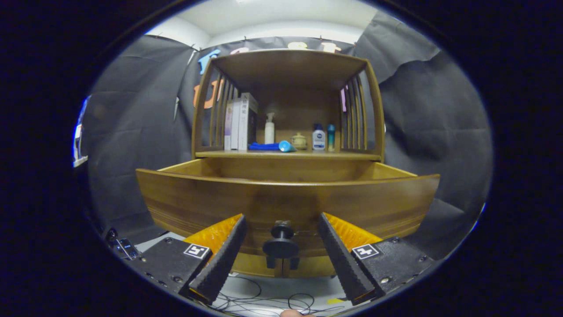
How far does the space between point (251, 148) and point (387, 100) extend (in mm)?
1007

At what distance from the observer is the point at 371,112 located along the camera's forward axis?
787 mm

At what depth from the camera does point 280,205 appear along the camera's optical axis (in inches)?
5.31

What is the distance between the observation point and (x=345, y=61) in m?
0.351

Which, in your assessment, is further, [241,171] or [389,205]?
[241,171]

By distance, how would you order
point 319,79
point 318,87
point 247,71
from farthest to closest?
point 318,87, point 319,79, point 247,71

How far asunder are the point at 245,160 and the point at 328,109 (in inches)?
20.87

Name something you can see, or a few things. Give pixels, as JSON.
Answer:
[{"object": "white ceiling", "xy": [264, 17]}, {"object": "pale floor", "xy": [273, 293]}]

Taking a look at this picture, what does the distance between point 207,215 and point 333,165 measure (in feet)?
1.081

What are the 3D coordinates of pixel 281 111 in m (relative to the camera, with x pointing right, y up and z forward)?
(-0.019, 0.287, 0.669)

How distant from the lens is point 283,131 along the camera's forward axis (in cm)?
68.3

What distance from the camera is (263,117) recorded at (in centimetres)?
67.5

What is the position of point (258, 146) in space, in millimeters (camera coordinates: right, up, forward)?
(-104, 64, 546)

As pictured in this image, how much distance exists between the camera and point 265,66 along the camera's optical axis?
429 millimetres

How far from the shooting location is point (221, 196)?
0.135 metres

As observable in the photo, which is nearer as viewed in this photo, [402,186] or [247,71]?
[402,186]

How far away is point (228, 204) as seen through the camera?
0.448 feet

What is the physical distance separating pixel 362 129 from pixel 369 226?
0.403m
